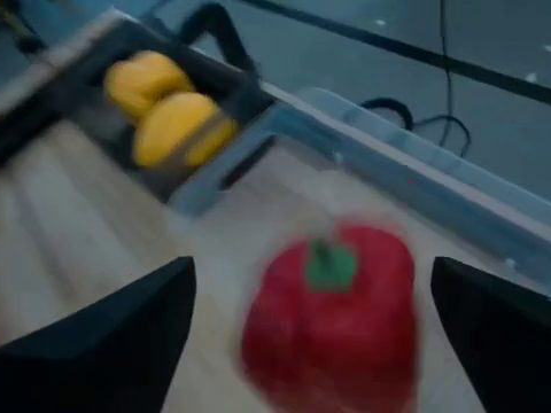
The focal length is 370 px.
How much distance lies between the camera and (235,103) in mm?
301

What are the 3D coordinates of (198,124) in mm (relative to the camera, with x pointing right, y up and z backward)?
(-61, 65, -297)

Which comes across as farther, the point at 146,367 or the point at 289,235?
the point at 289,235

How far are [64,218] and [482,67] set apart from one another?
1.590m

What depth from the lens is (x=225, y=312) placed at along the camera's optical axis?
282mm

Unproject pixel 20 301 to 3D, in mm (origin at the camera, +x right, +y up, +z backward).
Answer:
(-235, -87, -346)

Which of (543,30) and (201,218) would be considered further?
(543,30)

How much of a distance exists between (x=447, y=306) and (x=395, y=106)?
59.07 inches

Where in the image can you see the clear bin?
[463, 196]

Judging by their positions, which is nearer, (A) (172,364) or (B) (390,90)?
(A) (172,364)

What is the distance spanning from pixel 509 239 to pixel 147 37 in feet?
1.268

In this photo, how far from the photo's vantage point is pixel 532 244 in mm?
230

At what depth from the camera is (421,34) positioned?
1.665 metres

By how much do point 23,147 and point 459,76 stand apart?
1.501 meters

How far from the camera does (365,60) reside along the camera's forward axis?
65.75 inches

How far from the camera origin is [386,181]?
0.965 feet

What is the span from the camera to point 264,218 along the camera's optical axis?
0.317m

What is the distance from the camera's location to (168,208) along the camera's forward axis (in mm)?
355
